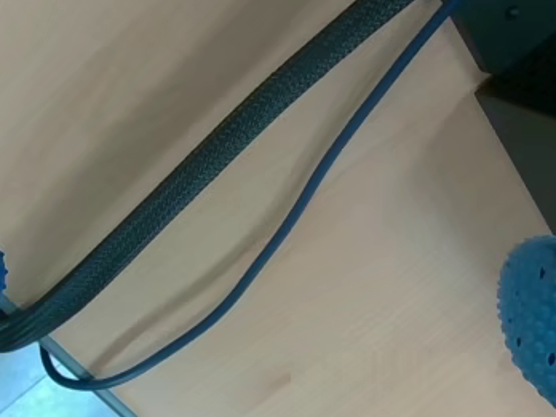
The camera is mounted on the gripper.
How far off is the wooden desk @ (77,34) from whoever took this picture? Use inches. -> Roughly 10 inches from the viewpoint.
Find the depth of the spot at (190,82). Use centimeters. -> About 27 centimeters.
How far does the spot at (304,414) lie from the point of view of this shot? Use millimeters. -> Its depth is about 340 millimeters.
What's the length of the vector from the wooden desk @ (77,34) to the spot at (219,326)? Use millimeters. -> Estimated: 152 millimeters.
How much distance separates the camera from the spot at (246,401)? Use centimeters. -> About 33 centimeters from the camera.
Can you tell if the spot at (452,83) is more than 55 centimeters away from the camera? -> no
